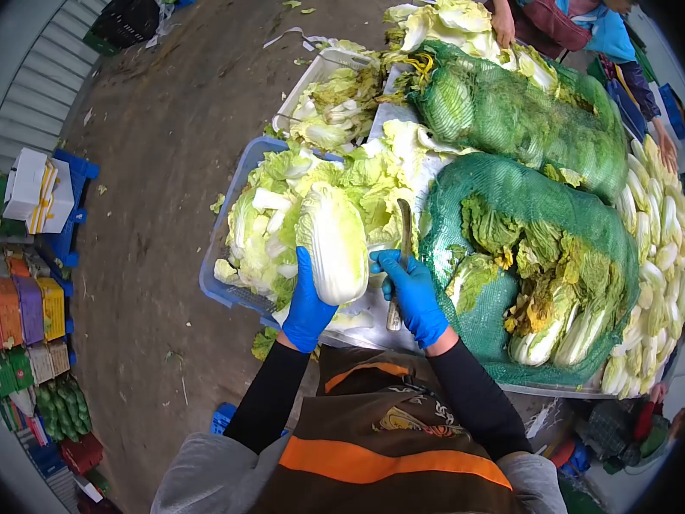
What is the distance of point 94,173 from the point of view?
4.474ft

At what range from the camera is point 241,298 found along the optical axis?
0.89 metres

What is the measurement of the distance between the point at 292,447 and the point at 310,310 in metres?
0.21

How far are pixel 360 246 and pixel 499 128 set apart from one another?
403mm

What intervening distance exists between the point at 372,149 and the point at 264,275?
50.0 cm

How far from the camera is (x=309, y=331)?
381 mm

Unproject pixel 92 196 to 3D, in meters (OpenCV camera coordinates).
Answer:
(-2.016, -0.480, 1.346)

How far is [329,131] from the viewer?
3.233 ft

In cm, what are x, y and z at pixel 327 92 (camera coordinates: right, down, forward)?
(-6.2, -81.1, 111.7)

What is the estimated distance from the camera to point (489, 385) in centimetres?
30.2

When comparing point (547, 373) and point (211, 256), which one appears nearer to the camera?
point (547, 373)

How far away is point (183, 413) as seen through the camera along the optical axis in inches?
53.62

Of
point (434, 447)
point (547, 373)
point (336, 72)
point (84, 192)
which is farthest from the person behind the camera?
point (84, 192)

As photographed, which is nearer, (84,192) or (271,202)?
(271,202)

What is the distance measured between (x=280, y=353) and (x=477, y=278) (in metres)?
0.46

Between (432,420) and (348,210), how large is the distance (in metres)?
0.33

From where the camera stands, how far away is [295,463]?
0.17 meters

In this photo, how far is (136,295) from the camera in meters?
1.33

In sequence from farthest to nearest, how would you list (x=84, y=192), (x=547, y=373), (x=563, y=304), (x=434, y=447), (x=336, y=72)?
1. (x=84, y=192)
2. (x=336, y=72)
3. (x=563, y=304)
4. (x=547, y=373)
5. (x=434, y=447)

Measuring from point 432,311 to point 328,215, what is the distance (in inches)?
7.76

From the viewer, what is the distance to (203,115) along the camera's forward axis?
1.37 m

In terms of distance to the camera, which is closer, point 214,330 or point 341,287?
point 341,287

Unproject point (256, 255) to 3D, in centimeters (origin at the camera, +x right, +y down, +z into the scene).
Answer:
(-27.0, -0.2, 79.1)
